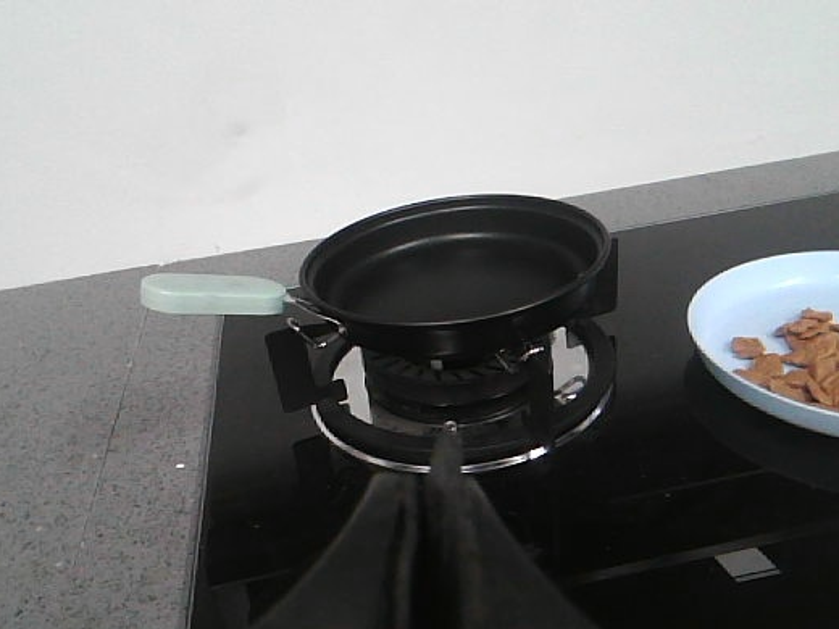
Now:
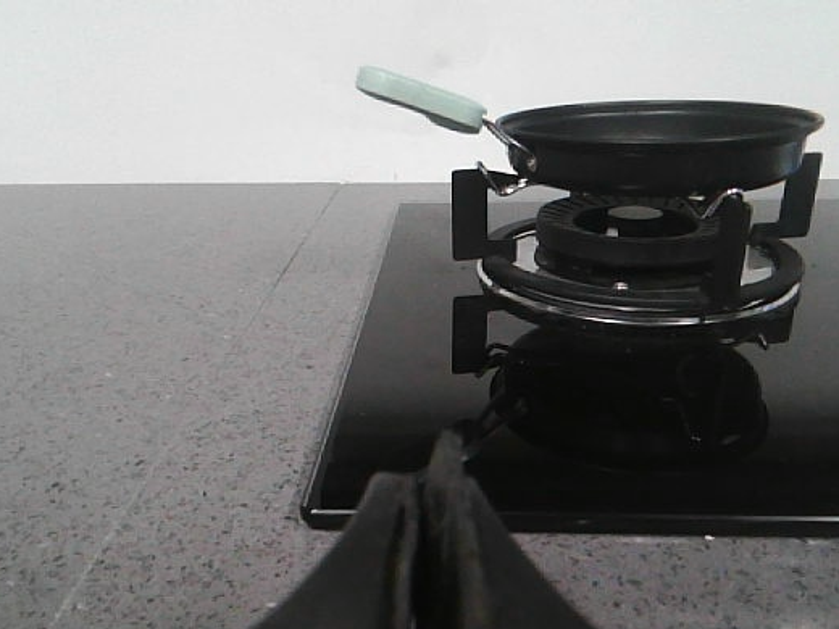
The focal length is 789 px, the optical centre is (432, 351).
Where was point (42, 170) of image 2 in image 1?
out of view
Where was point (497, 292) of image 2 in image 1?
[334, 443]
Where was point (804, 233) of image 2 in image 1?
[613, 308]
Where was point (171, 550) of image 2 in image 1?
out of view
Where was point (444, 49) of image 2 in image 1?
[240, 118]
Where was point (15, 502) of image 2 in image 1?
out of view
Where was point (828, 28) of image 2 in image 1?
[615, 47]
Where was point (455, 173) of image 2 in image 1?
[269, 336]
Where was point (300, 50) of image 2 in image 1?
[83, 141]
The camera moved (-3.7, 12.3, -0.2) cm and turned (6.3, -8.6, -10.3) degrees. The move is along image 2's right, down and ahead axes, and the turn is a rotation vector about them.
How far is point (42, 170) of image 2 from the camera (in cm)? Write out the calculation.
Match in image 1: out of view, so can't triangulate
Estimated depth ~ 71.6 cm
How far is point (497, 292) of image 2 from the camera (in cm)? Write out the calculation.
Match in image 1: (334, 443)
Lens distortion: small
Without the rotation = (334, 443) rotated by (-6.3, 8.6, 10.3) degrees = (429, 522)
Shift in y = 522 - 292 = 230 px
Pixels from centre = 522 - 351 = 171 px
Depth = (focal length * move down - pixels from centre * move ahead) / shift = (789 * 12.3 - 171 * (-0.2)) / 230 = (9704.7 - (-34.2)) / 230 = 9738.9 / 230 = 42.3 cm
